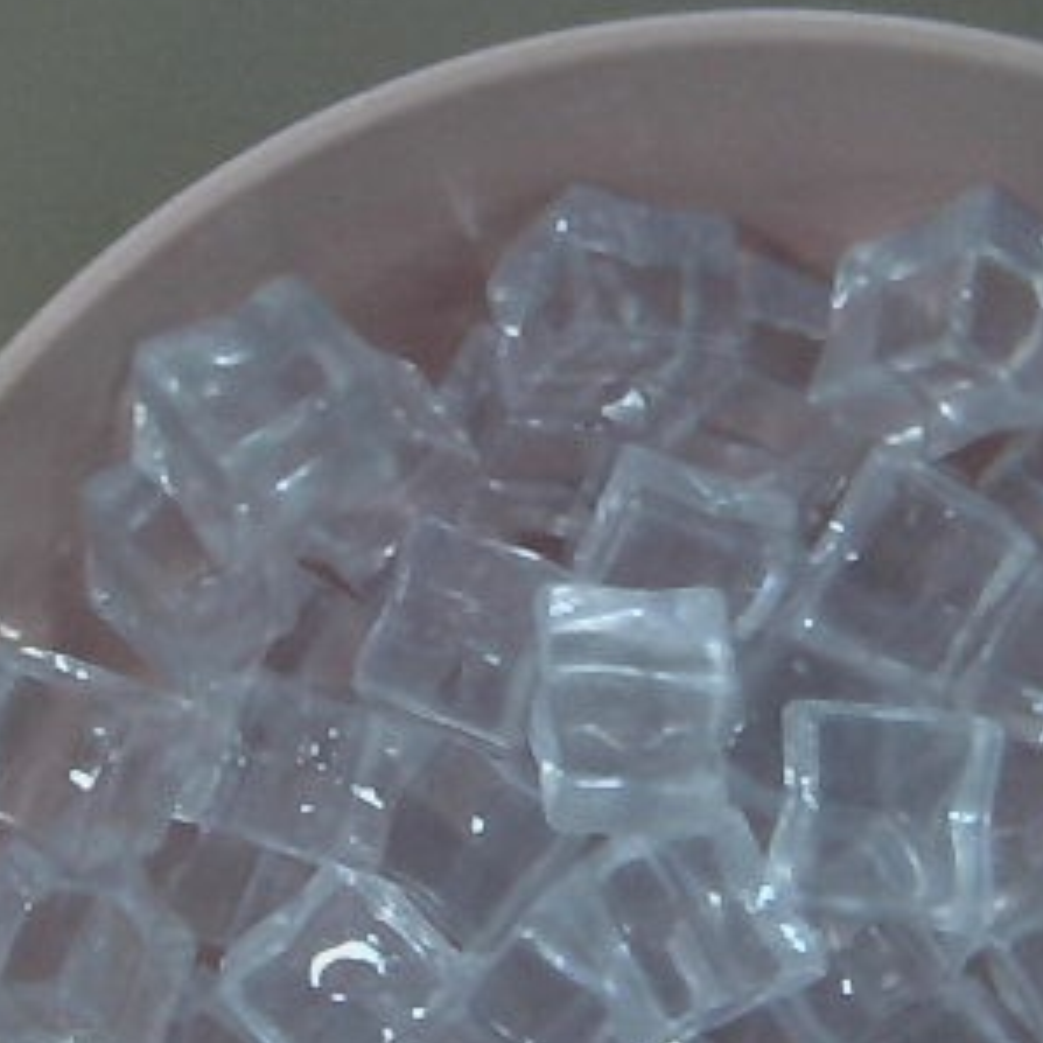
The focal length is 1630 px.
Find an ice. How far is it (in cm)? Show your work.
Location: (635, 715)
Edges: (633, 589), (633, 831)
Size in pixels = 831 − 589 = 242 px
True size ≈ 2.9 cm
Depth = focal length × true size / size in pixels = 1630 × 2.9 / 242 = 19.5 cm
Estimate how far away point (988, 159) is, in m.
0.17
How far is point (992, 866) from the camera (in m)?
0.19
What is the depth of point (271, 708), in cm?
19.7
